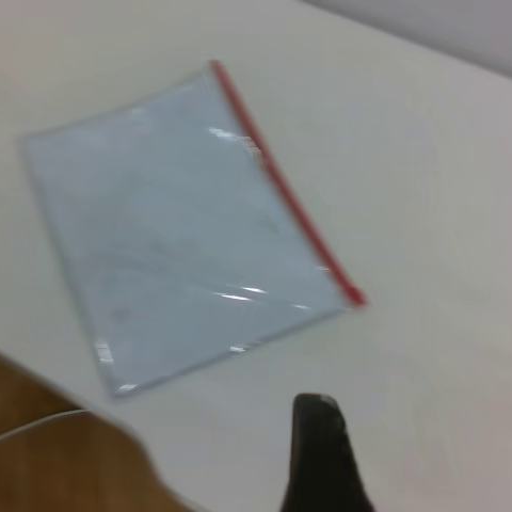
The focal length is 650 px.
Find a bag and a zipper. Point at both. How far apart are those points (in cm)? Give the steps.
Bag: at (169, 224), depth ~ 61.9 cm
Zipper: at (286, 187), depth ~ 64.6 cm
Gap across the image ~ 12.2 cm
Depth gap = 64.6 - 61.9 = 2.7 cm
Straight-line distance = sqrt(gap across the image**2 + depth gap**2) = sqrt(12.2**2 + 2.7**2) = 12.5 cm
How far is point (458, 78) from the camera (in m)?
0.738
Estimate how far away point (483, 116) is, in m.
0.705
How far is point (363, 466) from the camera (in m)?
0.498
